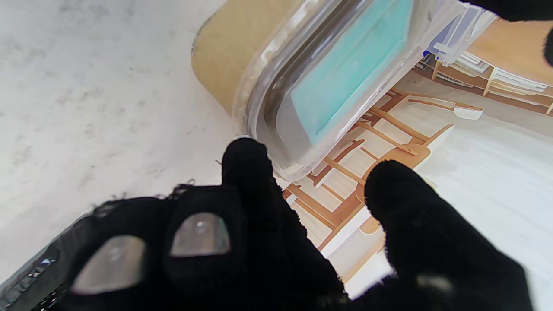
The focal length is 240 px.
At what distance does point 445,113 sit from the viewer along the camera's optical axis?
0.509 meters

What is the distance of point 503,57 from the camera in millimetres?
556

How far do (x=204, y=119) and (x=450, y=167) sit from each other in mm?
459

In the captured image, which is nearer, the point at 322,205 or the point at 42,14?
the point at 42,14

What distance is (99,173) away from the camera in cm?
14.4

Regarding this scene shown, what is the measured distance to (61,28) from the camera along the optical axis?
0.305 feet

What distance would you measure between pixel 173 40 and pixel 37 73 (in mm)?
60

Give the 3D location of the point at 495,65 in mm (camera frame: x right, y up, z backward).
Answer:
(544, 224, -555)

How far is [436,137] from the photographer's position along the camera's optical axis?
47.1 centimetres

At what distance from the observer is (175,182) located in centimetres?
19.7

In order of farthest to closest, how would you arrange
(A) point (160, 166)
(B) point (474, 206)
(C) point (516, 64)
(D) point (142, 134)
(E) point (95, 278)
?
(C) point (516, 64), (B) point (474, 206), (A) point (160, 166), (D) point (142, 134), (E) point (95, 278)

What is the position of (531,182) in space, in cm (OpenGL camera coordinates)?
(43.5, -3.8, -38.2)

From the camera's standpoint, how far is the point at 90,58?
0.106 meters

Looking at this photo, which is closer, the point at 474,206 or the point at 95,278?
the point at 95,278

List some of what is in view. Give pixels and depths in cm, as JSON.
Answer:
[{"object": "lid", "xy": [345, 73], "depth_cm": 15.4}]

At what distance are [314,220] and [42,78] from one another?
408 millimetres

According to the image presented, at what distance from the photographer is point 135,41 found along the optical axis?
0.114m

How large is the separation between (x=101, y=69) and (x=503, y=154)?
0.592 metres
